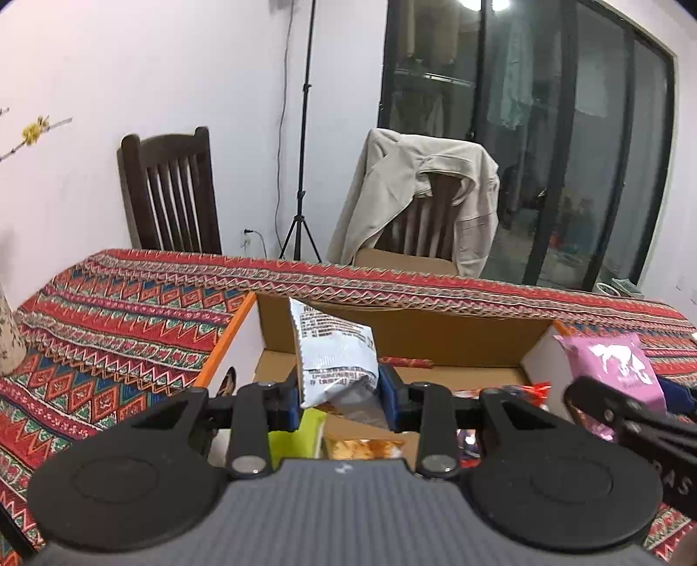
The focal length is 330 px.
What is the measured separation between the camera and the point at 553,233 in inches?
73.17

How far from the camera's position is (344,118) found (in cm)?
148.7

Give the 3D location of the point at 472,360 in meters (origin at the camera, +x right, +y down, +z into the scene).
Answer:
(0.137, 0.076, 0.324)

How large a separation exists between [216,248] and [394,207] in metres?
0.61

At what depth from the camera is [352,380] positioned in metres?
0.12

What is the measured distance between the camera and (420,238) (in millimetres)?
1166

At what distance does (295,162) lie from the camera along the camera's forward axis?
152.6 cm

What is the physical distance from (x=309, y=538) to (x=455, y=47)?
2.12 metres

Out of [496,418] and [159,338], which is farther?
[159,338]

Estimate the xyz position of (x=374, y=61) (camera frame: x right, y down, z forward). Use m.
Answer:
(0.153, -1.187, 1.381)

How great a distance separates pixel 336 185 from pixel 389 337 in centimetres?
144.0

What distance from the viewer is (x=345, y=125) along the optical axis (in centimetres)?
150.3

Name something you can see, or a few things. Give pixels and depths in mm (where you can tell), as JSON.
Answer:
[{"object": "red patterned cloth", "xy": [130, 314], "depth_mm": 358}, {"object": "vase", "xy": [8, 343]}, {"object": "silver-white snack packet", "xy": [333, 353], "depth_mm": 129}, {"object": "yellow-green packet", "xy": [294, 435]}, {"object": "dark wooden chair", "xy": [170, 191], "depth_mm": 732}, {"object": "beige jacket", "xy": [398, 178], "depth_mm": 1049}]

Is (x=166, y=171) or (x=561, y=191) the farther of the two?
(x=561, y=191)

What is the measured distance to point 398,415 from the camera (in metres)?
0.10

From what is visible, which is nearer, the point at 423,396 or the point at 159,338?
the point at 423,396

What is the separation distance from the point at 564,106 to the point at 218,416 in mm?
2202

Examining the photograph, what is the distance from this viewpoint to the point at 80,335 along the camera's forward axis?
304 millimetres
